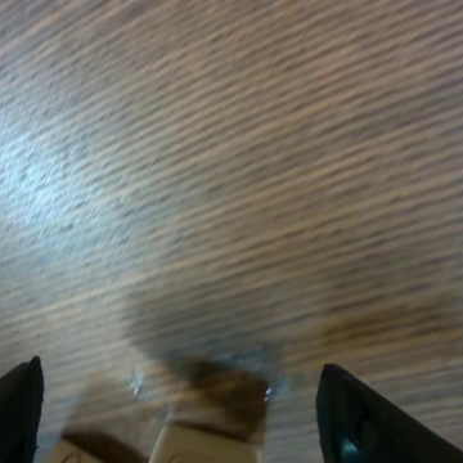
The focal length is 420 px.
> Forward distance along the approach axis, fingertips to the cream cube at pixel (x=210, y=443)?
11 mm along the approach axis.
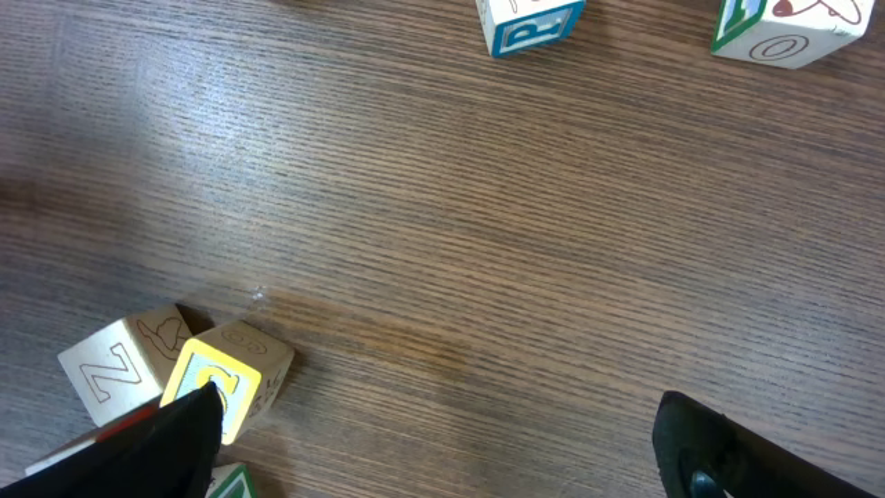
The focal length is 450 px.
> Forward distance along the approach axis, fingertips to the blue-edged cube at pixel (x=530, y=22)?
91 mm along the approach axis.
